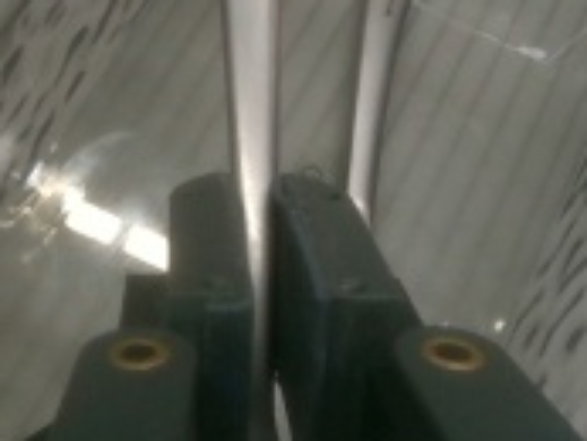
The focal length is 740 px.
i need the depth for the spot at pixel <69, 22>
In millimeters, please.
183 mm
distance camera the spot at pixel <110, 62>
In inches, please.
9.2 in
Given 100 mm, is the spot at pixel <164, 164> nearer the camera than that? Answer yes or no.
No
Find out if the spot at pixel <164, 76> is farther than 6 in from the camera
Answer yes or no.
Yes
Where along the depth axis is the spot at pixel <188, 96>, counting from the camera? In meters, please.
0.235 m
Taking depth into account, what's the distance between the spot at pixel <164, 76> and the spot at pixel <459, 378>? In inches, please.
7.3 in
